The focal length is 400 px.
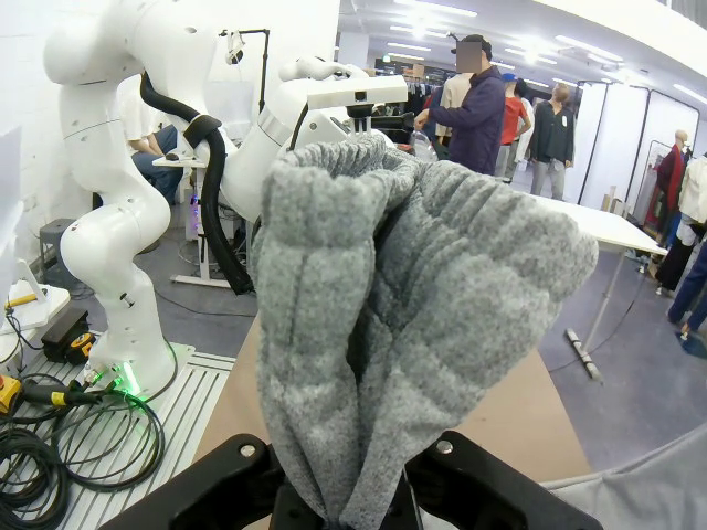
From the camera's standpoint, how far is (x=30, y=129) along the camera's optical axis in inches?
82.50

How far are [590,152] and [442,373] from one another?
6.104m

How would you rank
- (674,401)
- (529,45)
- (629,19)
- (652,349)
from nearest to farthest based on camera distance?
(674,401) → (652,349) → (629,19) → (529,45)

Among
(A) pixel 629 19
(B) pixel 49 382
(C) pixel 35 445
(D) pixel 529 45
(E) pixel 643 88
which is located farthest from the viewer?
(D) pixel 529 45

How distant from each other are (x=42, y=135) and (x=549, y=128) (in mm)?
4686

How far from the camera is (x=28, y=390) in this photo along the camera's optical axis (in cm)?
61.4

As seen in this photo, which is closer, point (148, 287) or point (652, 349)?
point (148, 287)

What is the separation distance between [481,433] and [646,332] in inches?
108.86

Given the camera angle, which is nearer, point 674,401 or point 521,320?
point 521,320

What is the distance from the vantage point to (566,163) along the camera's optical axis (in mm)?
3830

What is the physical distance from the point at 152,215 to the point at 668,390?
107.43 inches

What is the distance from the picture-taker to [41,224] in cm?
238.5

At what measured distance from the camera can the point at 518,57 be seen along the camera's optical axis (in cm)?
496.1

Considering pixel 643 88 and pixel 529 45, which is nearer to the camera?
pixel 643 88

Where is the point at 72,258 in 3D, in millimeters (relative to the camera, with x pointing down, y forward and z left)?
(-29, 514, 437)

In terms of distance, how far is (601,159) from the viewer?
4.621 m

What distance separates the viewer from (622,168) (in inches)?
166.15

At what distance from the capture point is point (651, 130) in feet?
12.270

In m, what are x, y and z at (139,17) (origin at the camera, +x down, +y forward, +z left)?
(-0.393, 0.450, 0.323)

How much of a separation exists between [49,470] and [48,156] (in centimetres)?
290.9

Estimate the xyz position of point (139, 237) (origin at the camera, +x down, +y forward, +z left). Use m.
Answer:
(-0.069, 0.626, 0.372)

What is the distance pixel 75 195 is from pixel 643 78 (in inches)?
261.46

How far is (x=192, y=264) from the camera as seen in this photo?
9.223 feet
